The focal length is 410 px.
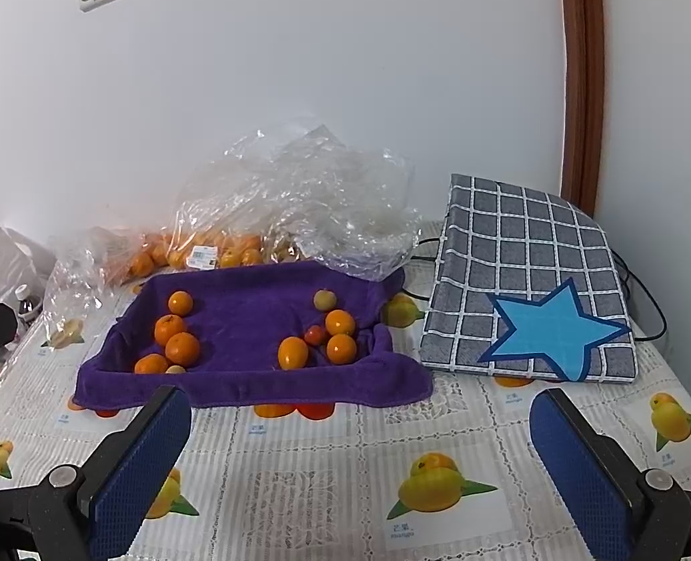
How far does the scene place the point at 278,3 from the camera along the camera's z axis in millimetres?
532

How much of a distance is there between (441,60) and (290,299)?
44.3 cm

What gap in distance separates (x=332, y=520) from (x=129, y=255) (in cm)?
53.8

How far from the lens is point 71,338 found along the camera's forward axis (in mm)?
507

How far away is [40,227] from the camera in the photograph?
72.2 cm

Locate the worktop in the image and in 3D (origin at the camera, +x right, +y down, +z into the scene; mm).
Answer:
(325, 499), at (-17, 178, 301)

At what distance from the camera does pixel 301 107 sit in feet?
2.048

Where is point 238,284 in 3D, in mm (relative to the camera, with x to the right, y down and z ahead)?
(-149, 6, 560)

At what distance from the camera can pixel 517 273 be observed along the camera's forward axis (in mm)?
481

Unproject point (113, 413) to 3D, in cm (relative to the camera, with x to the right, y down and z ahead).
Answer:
(-26.3, 15.0, 39.4)

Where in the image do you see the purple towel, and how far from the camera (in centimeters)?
(253, 345), 46.7 centimeters

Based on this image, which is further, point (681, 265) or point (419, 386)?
point (681, 265)

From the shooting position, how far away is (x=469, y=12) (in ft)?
1.754

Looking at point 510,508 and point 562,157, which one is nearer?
point 510,508

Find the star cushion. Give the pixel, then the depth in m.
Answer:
[523,307], 0.440 m

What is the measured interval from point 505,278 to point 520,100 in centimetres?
34.7

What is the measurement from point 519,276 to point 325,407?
28.2cm

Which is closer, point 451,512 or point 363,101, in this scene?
point 451,512

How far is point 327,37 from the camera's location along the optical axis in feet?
1.851

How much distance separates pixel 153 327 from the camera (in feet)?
1.682
